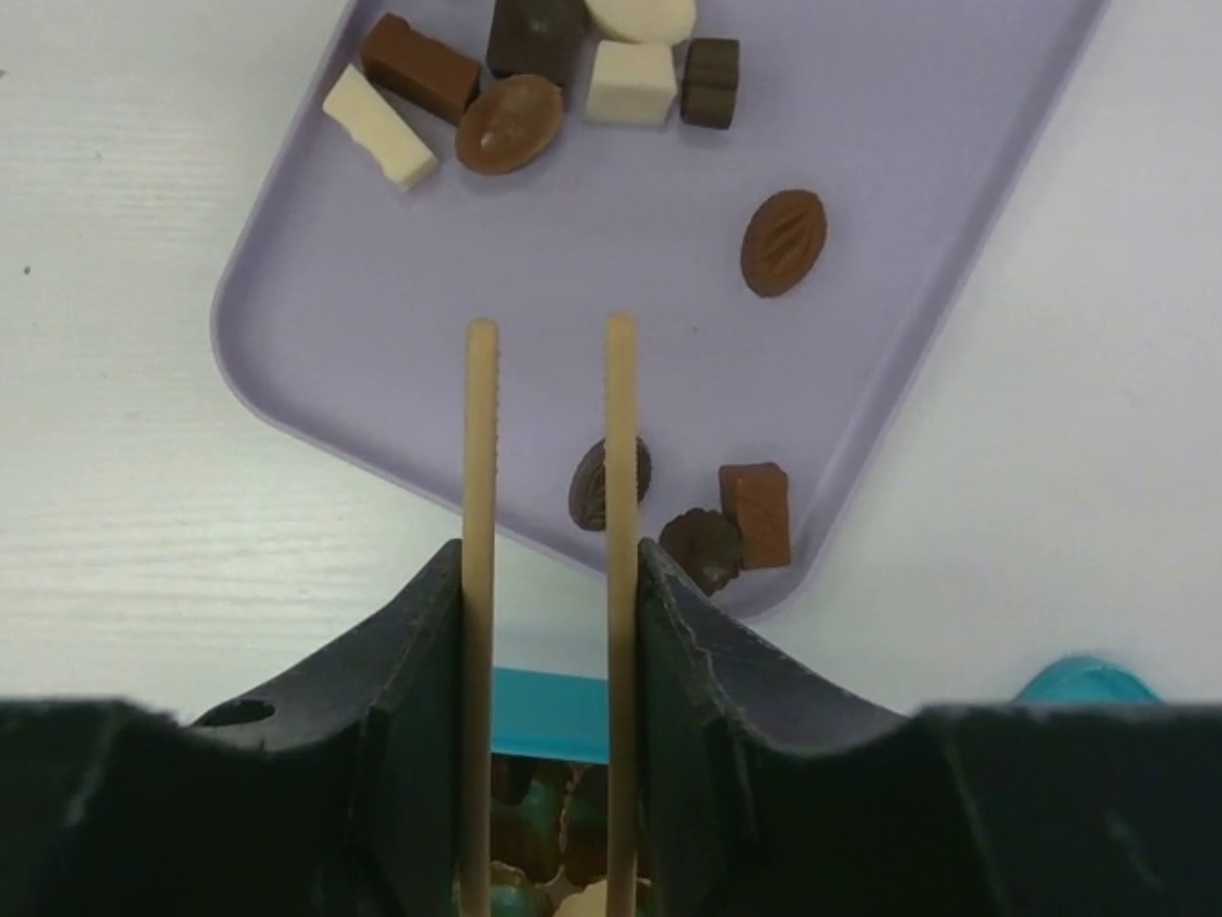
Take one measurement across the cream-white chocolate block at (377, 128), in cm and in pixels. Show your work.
Actual size ≈ 3.7 cm
Endpoints: (334, 84), (423, 176)
Apparent size = √((423 - 334)² + (176 - 84)²) = 128 px
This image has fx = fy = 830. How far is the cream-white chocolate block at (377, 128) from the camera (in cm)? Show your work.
Distance = focal length · actual size / apparent size = 830 · 3.7 / 128 = 24.0 cm
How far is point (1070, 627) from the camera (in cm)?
31.2
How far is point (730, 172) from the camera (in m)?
0.28
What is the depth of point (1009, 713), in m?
0.03
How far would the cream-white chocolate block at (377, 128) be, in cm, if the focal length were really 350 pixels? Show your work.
Distance = focal length · actual size / apparent size = 350 · 3.7 / 128 = 10.1 cm
